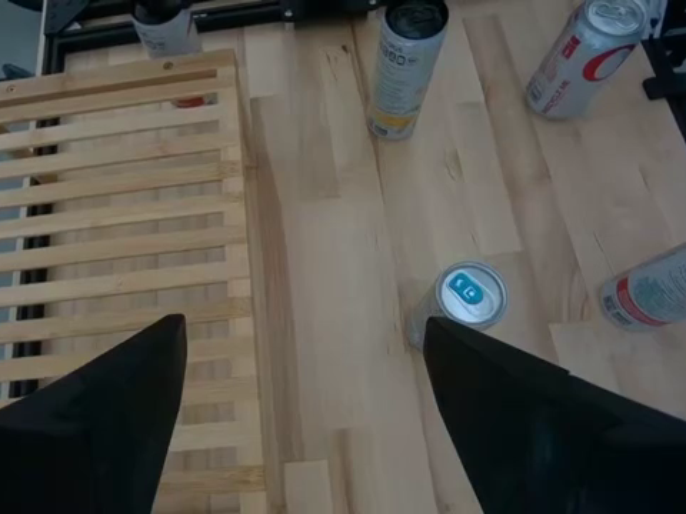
### In which direction and by how much should the end effector translate sideways to align with the Diet Coke can at [675, 287]?
0.306 m right.

### How far does the blue-topped can at [465, 299] sit to either side of the jaws?
0.128 m right.

### In the approach direction, what's the distance between the fingertips and the blue-topped can at [465, 299]?
0.214 m.

### Measured only along the gripper's pointing direction, how far away from the fingertips is the Diet Coke can at [675, 287]?
0.239 m.

